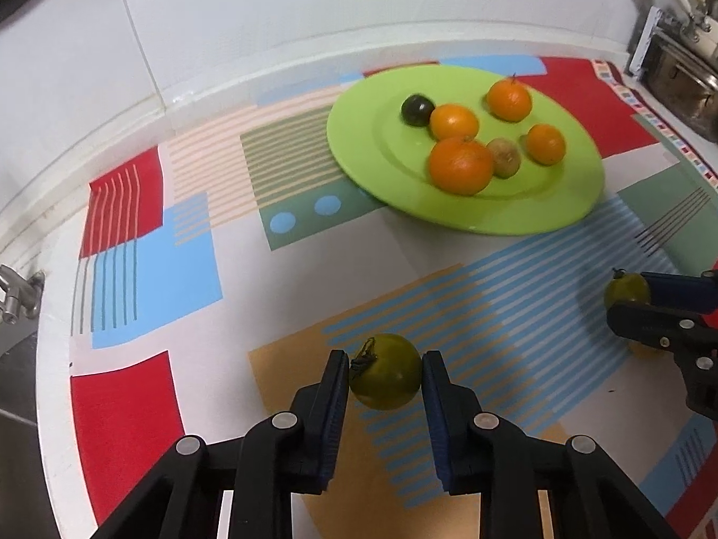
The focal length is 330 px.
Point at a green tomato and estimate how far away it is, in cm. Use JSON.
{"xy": [387, 366], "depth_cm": 10.7}
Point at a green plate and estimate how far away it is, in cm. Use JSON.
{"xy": [378, 150], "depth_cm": 21.1}
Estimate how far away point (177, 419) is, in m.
0.133
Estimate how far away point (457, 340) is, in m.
0.157
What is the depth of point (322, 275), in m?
0.176
